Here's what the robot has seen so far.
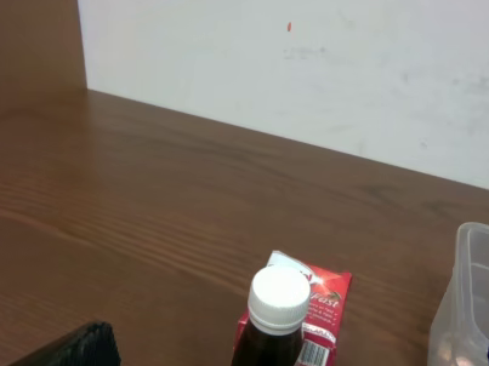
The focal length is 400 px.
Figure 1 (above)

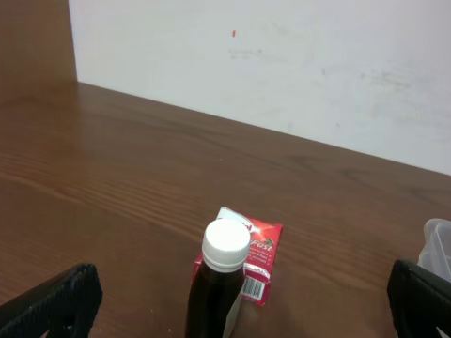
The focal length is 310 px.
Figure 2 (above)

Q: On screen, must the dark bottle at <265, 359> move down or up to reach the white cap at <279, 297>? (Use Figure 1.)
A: up
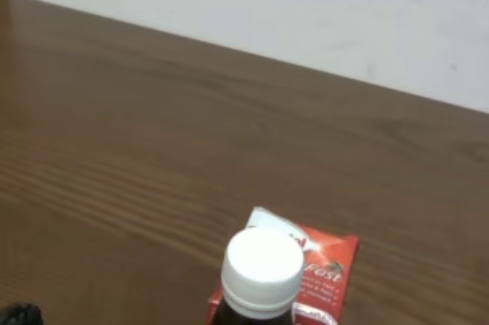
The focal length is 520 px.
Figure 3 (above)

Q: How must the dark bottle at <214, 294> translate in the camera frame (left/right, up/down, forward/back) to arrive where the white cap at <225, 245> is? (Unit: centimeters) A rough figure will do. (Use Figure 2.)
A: right 1, then up 3, then back 1
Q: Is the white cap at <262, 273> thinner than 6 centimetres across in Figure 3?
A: yes
